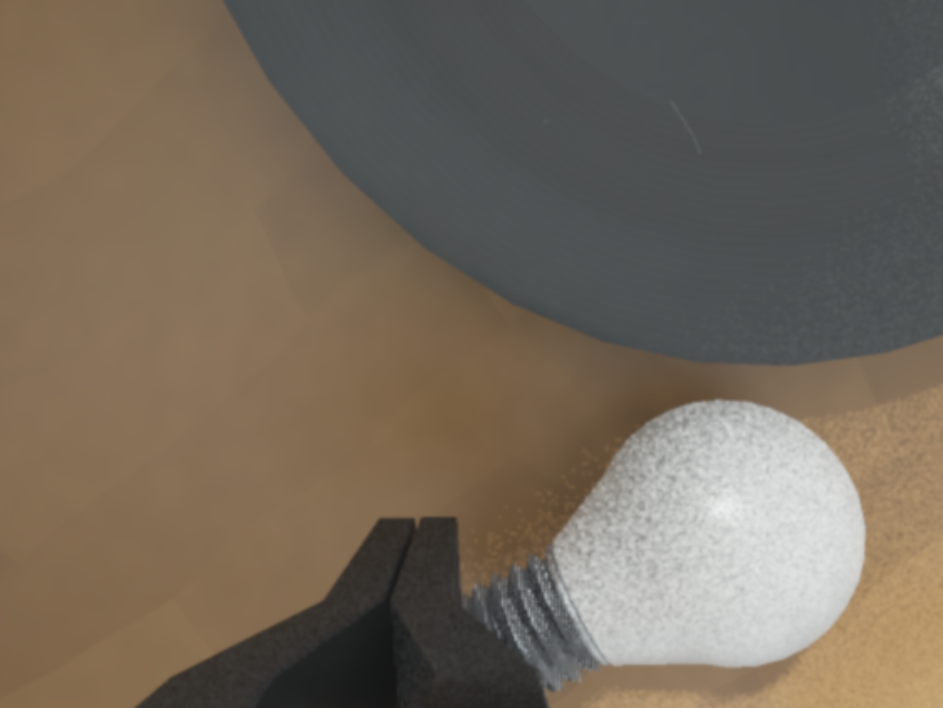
- TCP correction for the bulb: Right 4.4 centimetres, up 0.6 centimetres.
- camera-to-bulb distance: 11.2 centimetres.
- pixel (356, 282) left/right from fingers: Left 1.7 centimetres.
- jaws-to-pixel (416, 2) translation: Left 0.1 centimetres, up 9.5 centimetres, forward 3.0 centimetres.
- pixel (356, 282) forward offset from the jaw tips along the tool axis: 3.9 centimetres.
